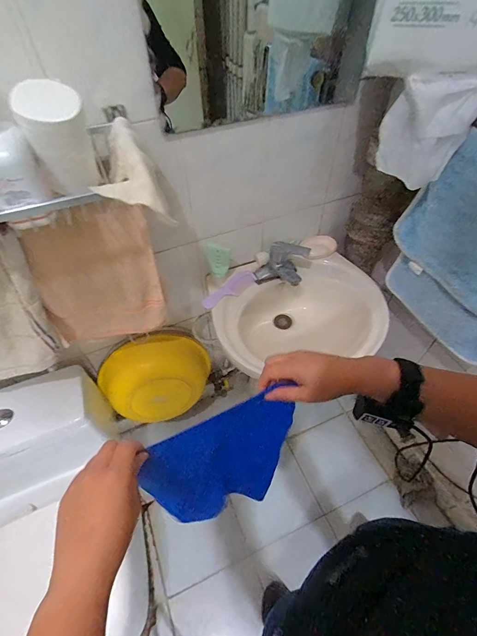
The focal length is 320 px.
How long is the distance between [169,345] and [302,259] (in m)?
0.484

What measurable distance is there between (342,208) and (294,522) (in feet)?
3.491

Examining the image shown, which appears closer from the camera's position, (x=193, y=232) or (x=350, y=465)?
(x=193, y=232)

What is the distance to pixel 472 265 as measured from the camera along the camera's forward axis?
24.58 inches

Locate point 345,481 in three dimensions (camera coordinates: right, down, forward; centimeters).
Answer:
(39.6, 60.5, 119.5)

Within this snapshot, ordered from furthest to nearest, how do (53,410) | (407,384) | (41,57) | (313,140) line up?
(53,410), (313,140), (41,57), (407,384)

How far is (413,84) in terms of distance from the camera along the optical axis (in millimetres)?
492

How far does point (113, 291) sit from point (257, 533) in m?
0.978

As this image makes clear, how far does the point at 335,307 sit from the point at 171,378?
0.549 meters

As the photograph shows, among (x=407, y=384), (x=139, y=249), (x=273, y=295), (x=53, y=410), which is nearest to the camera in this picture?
(x=407, y=384)

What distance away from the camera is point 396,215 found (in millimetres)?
789

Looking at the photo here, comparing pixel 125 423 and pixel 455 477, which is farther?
pixel 125 423

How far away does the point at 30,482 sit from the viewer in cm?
91.4

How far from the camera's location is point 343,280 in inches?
36.54

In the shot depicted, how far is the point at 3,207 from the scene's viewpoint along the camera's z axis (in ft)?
1.358

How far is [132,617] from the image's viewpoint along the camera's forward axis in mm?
1006

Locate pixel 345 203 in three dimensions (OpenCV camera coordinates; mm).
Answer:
(298, -317, 895)

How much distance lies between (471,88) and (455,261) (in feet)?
1.008

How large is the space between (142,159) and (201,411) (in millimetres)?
1103

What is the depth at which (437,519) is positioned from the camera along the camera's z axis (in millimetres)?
1083

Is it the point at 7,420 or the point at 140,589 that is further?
the point at 140,589

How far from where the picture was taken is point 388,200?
0.765 meters

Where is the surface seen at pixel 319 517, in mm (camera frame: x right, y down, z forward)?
(288, 710, 1146)
